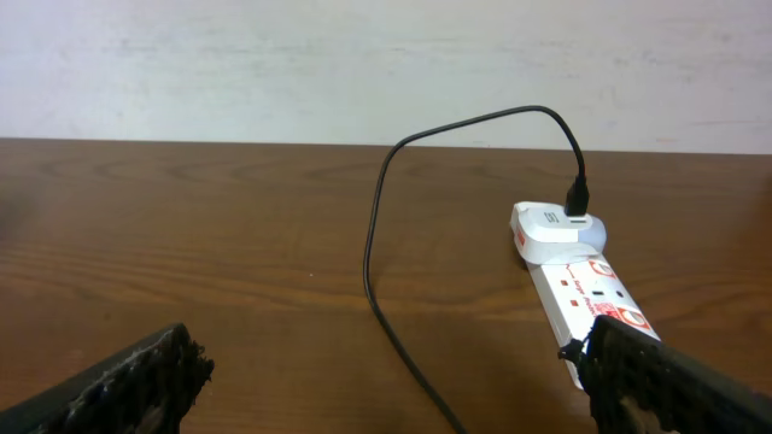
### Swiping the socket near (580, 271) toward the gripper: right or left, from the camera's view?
left

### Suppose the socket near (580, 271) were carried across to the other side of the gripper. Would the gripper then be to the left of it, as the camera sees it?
no

